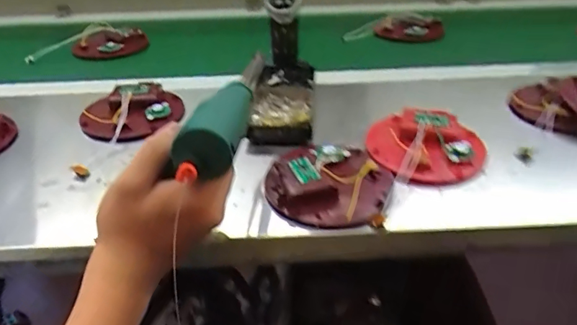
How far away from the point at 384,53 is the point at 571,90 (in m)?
0.333

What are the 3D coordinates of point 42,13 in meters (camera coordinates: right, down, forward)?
(-0.390, -0.236, 0.759)

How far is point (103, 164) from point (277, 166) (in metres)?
0.198

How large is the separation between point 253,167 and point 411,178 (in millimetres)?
166

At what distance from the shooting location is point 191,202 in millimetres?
355

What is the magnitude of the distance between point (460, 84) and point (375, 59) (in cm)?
19.9

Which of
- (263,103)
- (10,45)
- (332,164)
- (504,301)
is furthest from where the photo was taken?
(10,45)

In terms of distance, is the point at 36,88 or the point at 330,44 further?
the point at 330,44

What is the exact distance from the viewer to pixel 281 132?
51.6 centimetres

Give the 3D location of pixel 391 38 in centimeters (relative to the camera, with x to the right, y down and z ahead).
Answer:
(17.5, -21.1, 81.3)

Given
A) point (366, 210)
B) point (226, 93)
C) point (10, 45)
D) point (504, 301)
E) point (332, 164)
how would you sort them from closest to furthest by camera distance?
point (226, 93) → point (366, 210) → point (332, 164) → point (504, 301) → point (10, 45)

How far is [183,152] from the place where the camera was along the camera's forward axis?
33.4cm

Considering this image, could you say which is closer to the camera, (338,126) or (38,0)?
(338,126)

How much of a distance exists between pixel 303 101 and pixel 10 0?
529mm

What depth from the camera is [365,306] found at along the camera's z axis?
0.834 meters

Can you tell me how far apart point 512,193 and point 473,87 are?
257 mm

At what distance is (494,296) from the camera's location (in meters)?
0.734

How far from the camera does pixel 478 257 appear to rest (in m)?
0.683

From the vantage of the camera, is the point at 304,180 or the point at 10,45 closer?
the point at 304,180

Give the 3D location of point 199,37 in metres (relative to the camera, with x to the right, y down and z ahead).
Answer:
(-0.145, -0.203, 0.778)

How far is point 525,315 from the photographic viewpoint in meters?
0.733

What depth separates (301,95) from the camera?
0.591 m

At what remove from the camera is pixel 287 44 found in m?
0.590
